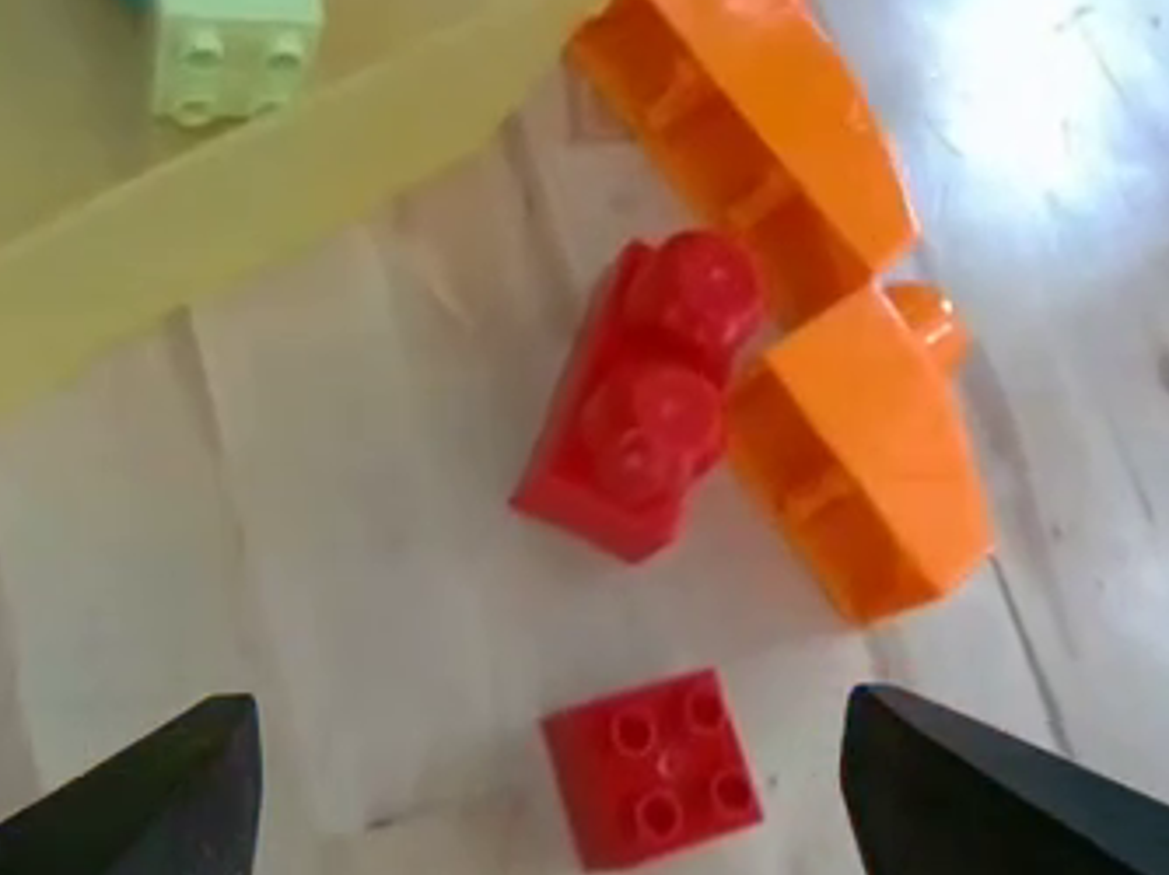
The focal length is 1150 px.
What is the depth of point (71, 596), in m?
0.211
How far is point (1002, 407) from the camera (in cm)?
29.1
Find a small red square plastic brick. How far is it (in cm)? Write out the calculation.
Position in the image: (652, 764)
Edges: (565, 798), (739, 746)
Apparent size = √((739 − 565)² + (798 − 746)²) = 182 px
Real size ≈ 3.5 cm
Distance from the camera = focal length × real size / apparent size = 1150 × 3.5 / 182 = 22.1 cm
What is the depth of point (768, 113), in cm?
25.4
